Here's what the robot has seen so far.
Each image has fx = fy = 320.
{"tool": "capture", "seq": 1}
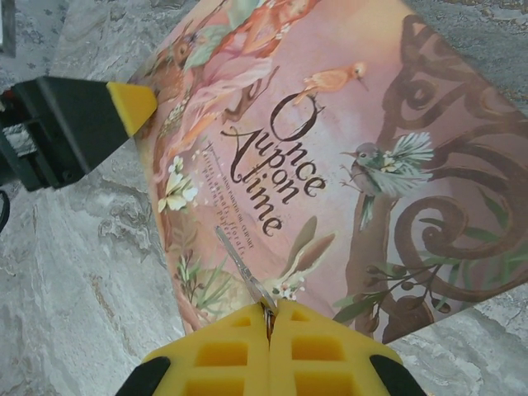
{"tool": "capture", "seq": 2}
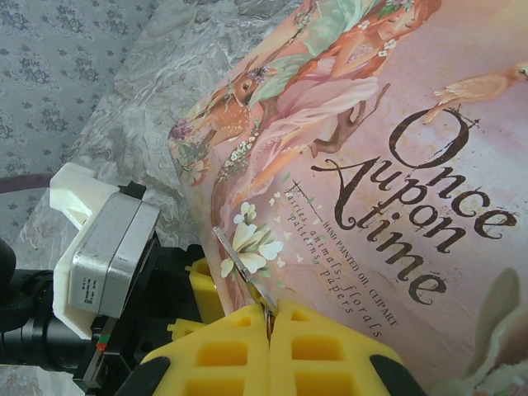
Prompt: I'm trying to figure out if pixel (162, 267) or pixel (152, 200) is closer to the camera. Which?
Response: Pixel (162, 267).

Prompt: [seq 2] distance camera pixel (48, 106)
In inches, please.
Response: 23.2 inches.

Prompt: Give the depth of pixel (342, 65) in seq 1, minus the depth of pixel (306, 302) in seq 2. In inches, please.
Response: 1.6 inches.

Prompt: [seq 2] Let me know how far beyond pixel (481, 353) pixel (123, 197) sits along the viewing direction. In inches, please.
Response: 2.3 inches.

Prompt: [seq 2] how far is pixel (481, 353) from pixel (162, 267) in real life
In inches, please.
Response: 6.2 inches.

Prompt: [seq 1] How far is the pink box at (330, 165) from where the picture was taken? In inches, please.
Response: 6.2 inches.

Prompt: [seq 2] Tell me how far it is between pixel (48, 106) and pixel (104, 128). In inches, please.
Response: 6.4 inches.

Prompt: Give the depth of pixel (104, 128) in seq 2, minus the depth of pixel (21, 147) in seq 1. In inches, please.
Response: 13.0 inches.

